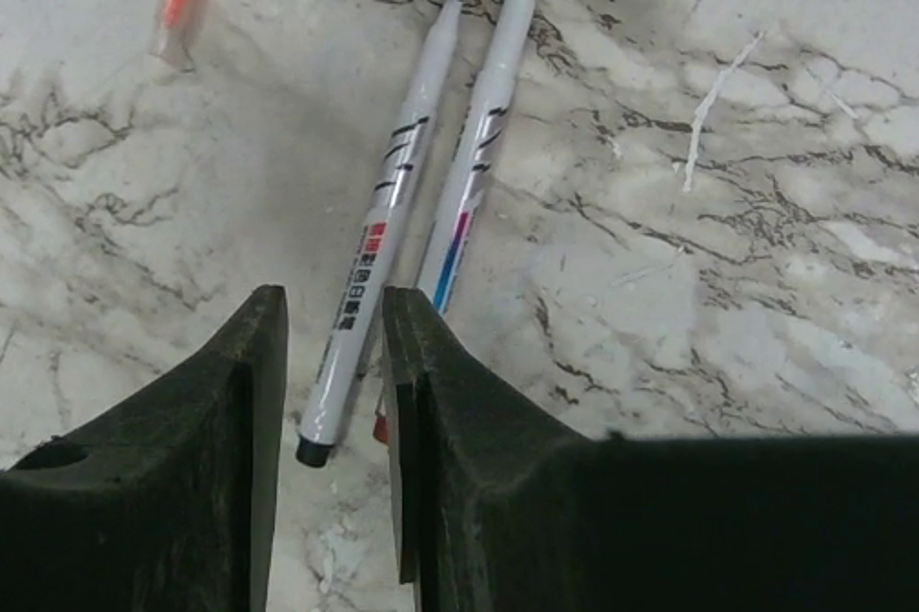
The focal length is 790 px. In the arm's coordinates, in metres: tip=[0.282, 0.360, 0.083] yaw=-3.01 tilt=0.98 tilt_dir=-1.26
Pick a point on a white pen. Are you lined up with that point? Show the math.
White pen: pixel (386, 219)
Going straight down, the gripper lands at: (408, 292)
Error right in the image ≈ -0.005 m
Error up in the image ≈ 0.019 m
Image right, in the arm's axes = (cos(yaw), sin(yaw)) = (cos(-3.01), sin(-3.01)) = (-0.991, -0.131)
Image up, in the arm's axes = (-sin(yaw), cos(yaw)) = (0.131, -0.991)
Move = error right × image right + error up × image up = -0.005 × (-0.991, -0.131) + 0.019 × (0.131, -0.991) = (0.007, -0.018) m
New position = tip + move = (0.282, 0.360) + (0.007, -0.018) = (0.289, 0.342) m
Distance to move = √(0.007² + (-0.018)²) = 0.019 m
Lined up (within 0.02 m)? 0.019 < 0.02, so yes
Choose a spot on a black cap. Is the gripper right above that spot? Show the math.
Black cap: pixel (312, 450)
Going straight down, the gripper lands at: (408, 292)
Error right in the image ≈ -0.026 m
Error up in the image ≈ -0.042 m
Image right, in the arm's axes = (cos(yaw), sin(yaw)) = (cos(-3.01), sin(-3.01)) = (-0.991, -0.131)
Image up, in the arm's axes = (-sin(yaw), cos(yaw)) = (0.131, -0.991)
Move = error right × image right + error up × image up = -0.026 × (-0.991, -0.131) + (-0.042) × (0.131, -0.991) = (0.020, 0.045) m
New position = tip + move = (0.282, 0.360) + (0.020, 0.045) = (0.302, 0.405) m
Distance to move = √(0.020² + 0.045²) = 0.049 m
Lined up (within 0.02 m)? 0.049 ≥ 0.02, so no
